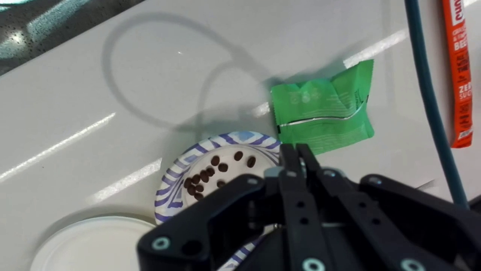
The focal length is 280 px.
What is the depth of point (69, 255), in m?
0.28
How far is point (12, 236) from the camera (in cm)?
26.7
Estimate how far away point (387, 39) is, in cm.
26.8
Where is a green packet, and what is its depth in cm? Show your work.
Pixel: (319, 104)
Edges: (277, 125), (367, 100)
Size in the image = sqrt((367 - 277)**2 + (125 - 100)**2) = 93 px
Real size ~ 8.9 cm
Depth = focal length * real size / size in the image = 280 * 8.9 / 93 = 26.8 cm
